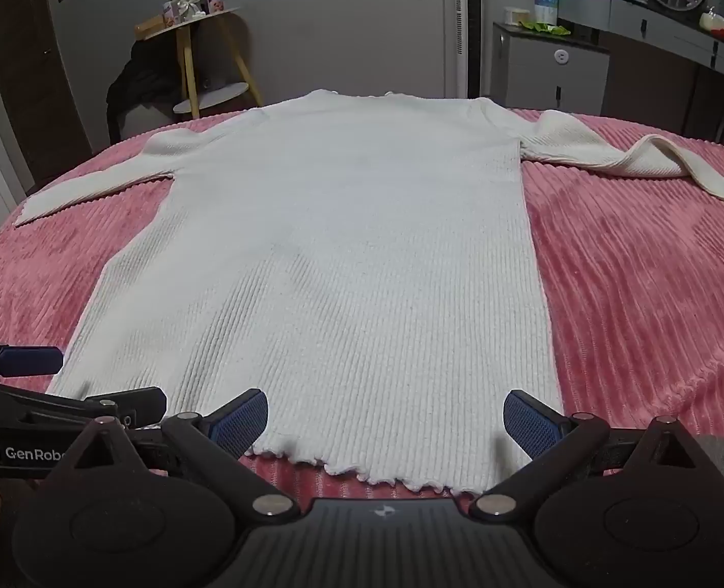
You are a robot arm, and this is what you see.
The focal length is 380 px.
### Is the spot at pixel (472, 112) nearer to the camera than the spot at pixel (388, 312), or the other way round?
The spot at pixel (388, 312)

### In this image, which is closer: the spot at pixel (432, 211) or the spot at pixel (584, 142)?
The spot at pixel (432, 211)

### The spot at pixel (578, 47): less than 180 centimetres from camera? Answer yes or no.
Yes

